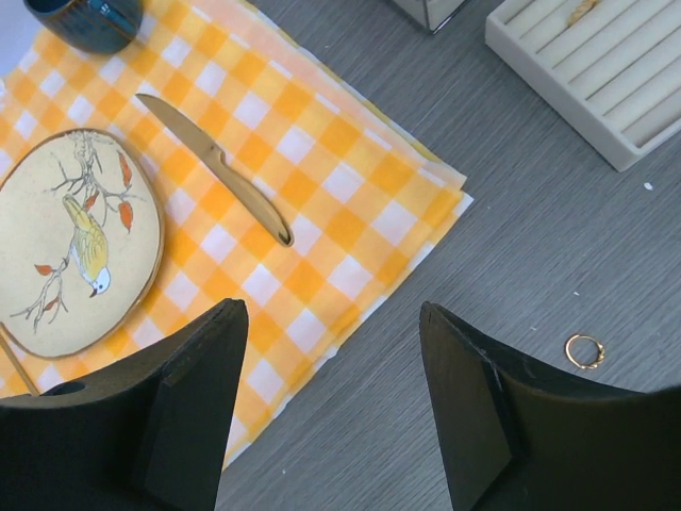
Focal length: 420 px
Q1. Forward gap along the approach axis between gripper tips and the knife @ column 206, row 149? Use centimetres.
A1. 21.5

